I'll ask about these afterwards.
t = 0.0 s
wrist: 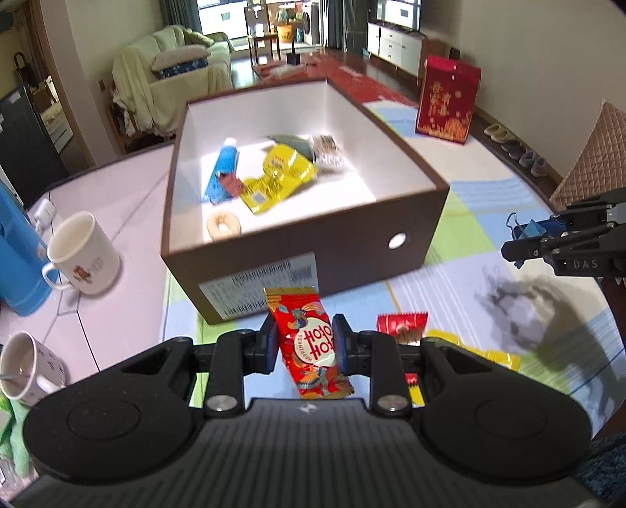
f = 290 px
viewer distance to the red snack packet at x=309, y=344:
0.141 metres
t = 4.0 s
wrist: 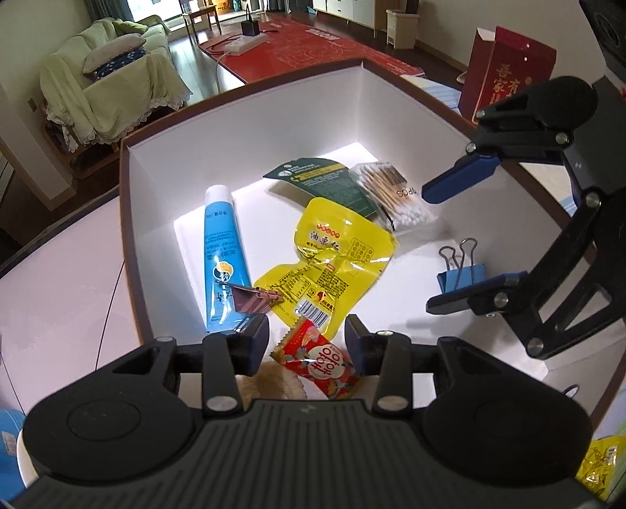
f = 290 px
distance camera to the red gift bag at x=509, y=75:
0.264 metres
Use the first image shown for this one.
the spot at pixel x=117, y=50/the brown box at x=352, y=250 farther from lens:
the spot at pixel x=117, y=50
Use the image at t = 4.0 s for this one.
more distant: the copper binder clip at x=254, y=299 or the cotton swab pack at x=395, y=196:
the cotton swab pack
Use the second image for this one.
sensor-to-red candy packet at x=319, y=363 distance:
0.196 metres
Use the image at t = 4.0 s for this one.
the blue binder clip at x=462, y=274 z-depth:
0.226 metres
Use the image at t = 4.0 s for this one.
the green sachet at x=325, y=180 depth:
0.274 metres
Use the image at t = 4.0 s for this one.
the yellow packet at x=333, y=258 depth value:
0.233 metres
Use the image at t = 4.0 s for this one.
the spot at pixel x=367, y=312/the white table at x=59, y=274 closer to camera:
the spot at pixel x=367, y=312
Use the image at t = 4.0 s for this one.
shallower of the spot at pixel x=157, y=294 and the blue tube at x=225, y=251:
the spot at pixel x=157, y=294
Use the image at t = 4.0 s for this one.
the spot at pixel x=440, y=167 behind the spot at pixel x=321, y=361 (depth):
0.036 metres
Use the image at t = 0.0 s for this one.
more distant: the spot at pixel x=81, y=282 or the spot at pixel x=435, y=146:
the spot at pixel x=435, y=146
